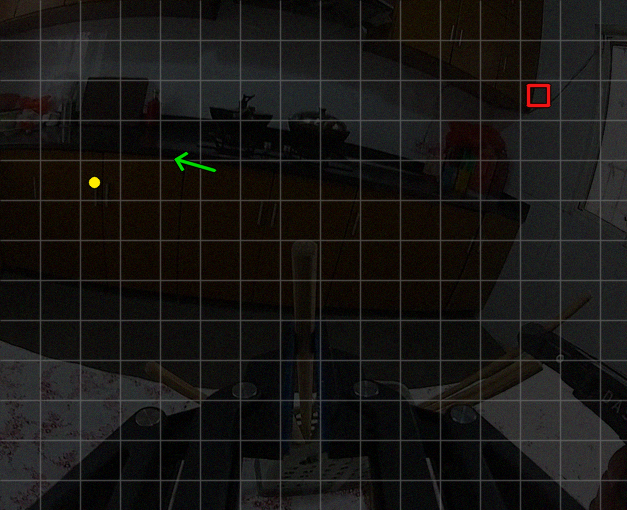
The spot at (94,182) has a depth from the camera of 1098 millimeters.
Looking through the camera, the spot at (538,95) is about 1473 millimeters away.
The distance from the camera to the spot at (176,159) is 1155 millimeters.
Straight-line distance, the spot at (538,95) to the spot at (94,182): 2596 millimeters.
